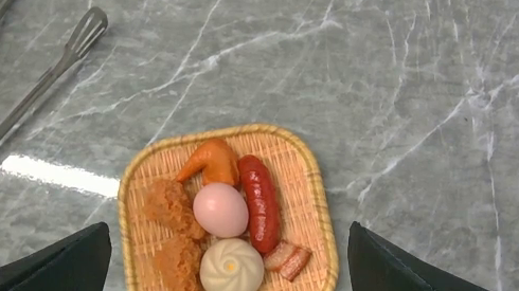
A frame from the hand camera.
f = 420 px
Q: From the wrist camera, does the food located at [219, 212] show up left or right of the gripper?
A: left
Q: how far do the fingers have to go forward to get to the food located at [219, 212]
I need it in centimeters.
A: 14.1 cm
